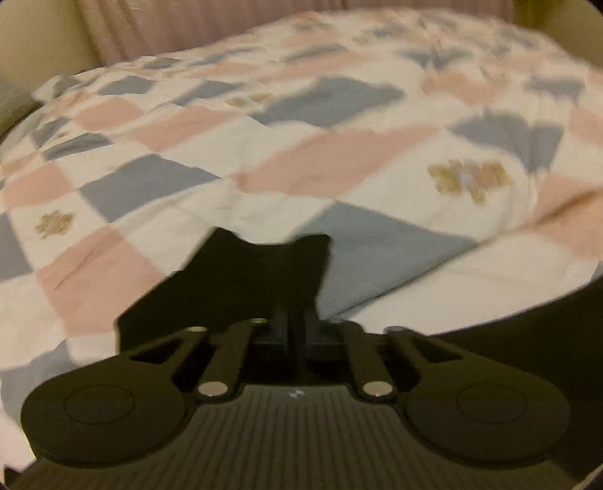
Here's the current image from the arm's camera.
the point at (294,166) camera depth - 23 cm.
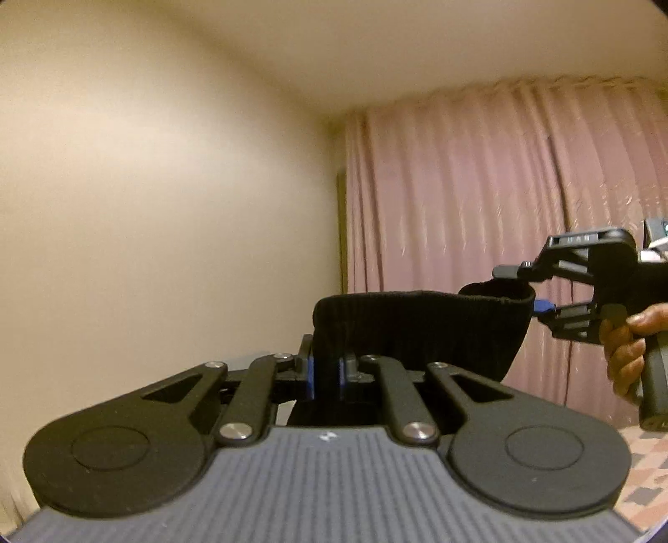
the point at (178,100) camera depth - 101 cm.
